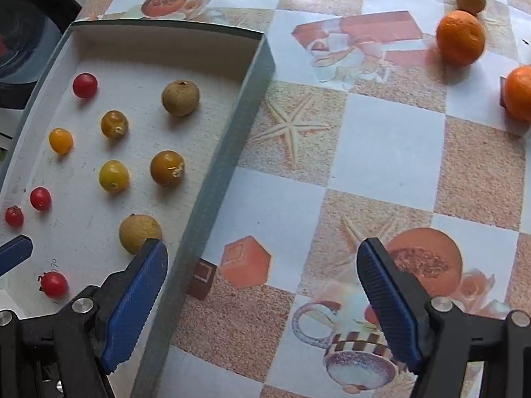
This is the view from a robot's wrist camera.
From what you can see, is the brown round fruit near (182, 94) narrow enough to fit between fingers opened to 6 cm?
Yes
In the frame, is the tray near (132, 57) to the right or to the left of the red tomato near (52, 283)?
right
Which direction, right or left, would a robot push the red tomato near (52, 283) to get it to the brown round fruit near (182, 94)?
right
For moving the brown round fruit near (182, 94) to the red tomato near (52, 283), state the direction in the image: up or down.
down
